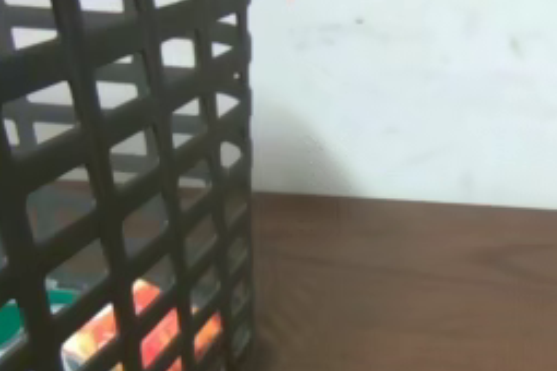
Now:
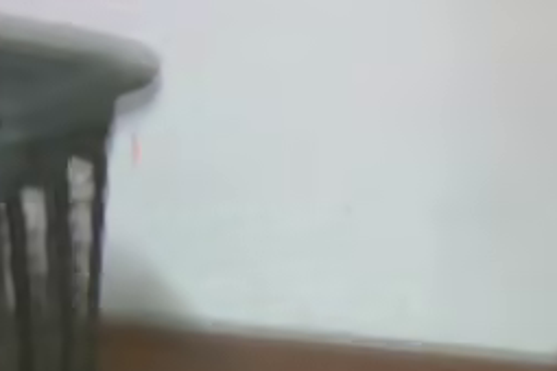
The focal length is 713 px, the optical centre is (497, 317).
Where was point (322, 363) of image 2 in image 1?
[495, 228]
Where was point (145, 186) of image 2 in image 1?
[299, 35]
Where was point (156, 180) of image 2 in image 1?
[309, 26]
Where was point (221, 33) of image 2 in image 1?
out of view
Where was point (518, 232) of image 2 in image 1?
out of view
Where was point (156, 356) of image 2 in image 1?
[320, 224]
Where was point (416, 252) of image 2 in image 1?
out of view
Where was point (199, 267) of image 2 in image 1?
[360, 127]
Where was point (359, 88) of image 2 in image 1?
out of view
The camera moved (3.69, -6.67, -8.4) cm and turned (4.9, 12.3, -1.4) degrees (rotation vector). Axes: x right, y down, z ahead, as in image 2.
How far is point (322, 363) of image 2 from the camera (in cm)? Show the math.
Same point in image 1: (495, 228)
Lens distortion: small
Without the rotation = (495, 228) rotated by (-4.9, -12.3, 1.4) degrees = (341, 286)
Disparity in y = 286 - 363 = -77 px
Pixels from centre = 286 - 317 = -31 px
Depth = (focal length * move down - pixels from centre * move ahead) / disparity = (713 * (-6.67) - (-31) * (-8.4)) / (-77) = (-4755.71 - 260.4) / (-77) = -5016.11 / (-77) = 65.1 cm
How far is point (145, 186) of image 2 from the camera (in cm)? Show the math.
Same point in image 1: (299, 35)
Lens distortion: small
Without the rotation = (299, 35) rotated by (-4.9, -12.3, 1.4) degrees = (137, 76)
Disparity in y = 76 - 186 = -110 px
Pixels from centre = 76 - 317 = -241 px
Depth = (focal length * move down - pixels from centre * move ahead) / disparity = (713 * (-6.67) - (-241) * (-8.4)) / (-110) = (-4755.71 - 2024.4) / (-110) = -6780.11 / (-110) = 61.6 cm
